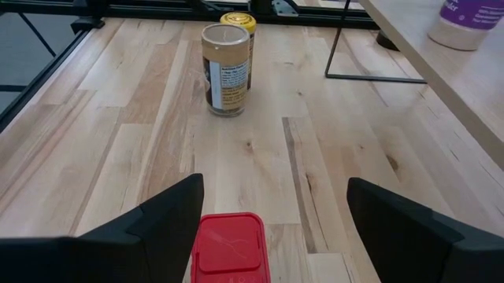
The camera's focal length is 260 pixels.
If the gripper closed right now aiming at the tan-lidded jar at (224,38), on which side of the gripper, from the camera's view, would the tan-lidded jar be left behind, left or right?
left
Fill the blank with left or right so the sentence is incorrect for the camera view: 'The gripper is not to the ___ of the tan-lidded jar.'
right
